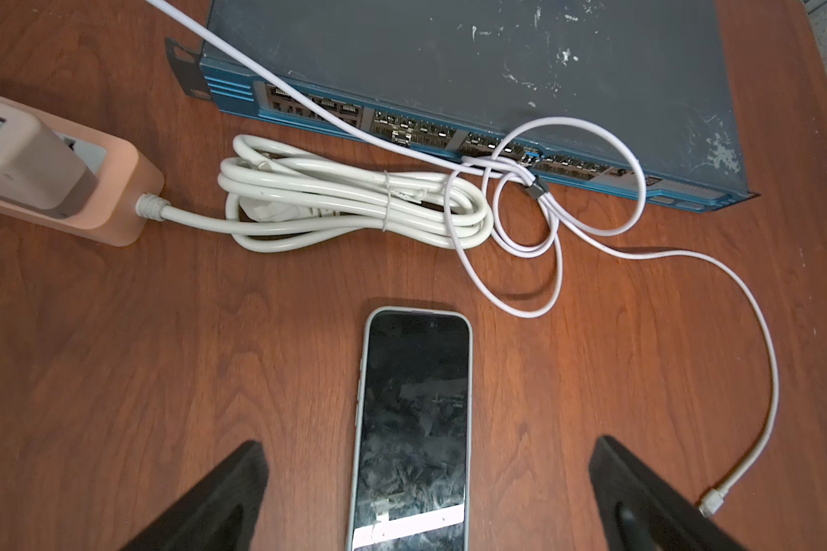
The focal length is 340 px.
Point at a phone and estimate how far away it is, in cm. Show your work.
Pixel: (410, 476)
Endpoints: (356, 428), (470, 431)
Size in the image = sqrt((470 - 356)**2 + (431 - 428)**2) = 114 px
True size ~ 7.4 cm
Distance from the camera = focal length * true size / size in the image = 340 * 7.4 / 114 = 22.1 cm
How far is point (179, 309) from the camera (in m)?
0.20
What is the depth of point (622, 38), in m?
0.30
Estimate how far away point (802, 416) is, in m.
0.34
